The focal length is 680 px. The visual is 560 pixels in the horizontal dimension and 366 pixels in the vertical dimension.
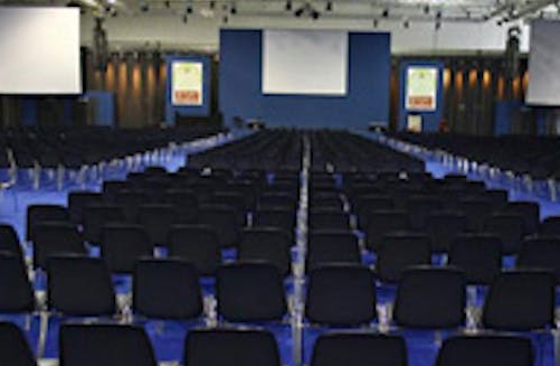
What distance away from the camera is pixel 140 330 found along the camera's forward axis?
276 centimetres

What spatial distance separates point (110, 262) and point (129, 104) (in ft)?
99.2

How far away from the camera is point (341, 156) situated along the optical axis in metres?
14.0

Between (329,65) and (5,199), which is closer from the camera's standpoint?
(5,199)

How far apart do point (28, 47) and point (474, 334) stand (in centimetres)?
1886

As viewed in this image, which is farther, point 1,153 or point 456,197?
point 1,153

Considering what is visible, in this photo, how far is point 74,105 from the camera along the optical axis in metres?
30.9

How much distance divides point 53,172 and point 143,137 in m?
3.86

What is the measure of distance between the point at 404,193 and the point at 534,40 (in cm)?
1500

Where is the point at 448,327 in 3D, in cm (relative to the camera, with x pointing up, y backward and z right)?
(-83, -388, 98)

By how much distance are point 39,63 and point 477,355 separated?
18.7 metres

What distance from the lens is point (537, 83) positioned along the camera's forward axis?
68.3 feet

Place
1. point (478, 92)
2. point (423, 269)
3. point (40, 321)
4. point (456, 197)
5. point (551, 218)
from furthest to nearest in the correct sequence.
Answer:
point (478, 92) > point (456, 197) > point (551, 218) > point (40, 321) > point (423, 269)

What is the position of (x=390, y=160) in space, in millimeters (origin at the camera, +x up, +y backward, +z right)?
(430, -13037, 2130)

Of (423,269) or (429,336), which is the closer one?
(423,269)

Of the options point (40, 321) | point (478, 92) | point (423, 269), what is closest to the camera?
point (423, 269)

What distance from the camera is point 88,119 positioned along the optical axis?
3137 centimetres

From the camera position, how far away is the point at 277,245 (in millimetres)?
4913

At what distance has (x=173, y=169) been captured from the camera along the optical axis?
54.2ft

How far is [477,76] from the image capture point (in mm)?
32448

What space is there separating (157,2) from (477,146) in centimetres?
1744

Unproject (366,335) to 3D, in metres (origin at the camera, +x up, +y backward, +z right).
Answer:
(-0.61, -2.70, 0.35)

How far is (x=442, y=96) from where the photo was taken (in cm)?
3187
